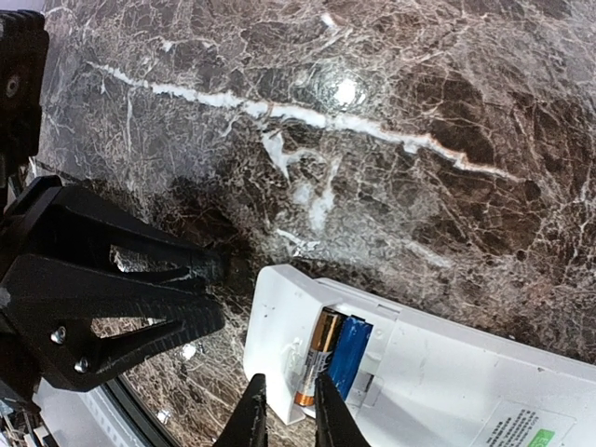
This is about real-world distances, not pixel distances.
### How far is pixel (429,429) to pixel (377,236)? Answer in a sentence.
The estimated distance from pixel (377,236) to pixel (429,429) is 69 mm.

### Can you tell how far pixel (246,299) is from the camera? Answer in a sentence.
As far as I can tell, pixel (246,299) is 135 mm from the camera.

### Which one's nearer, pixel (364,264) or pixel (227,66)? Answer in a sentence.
The nearer to the camera, of pixel (364,264) and pixel (227,66), is pixel (364,264).

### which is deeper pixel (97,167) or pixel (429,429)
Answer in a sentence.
Of pixel (97,167) and pixel (429,429), the one farther from the camera is pixel (97,167).

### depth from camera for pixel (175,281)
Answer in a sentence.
Pixel (175,281) appears at a camera distance of 128 mm.

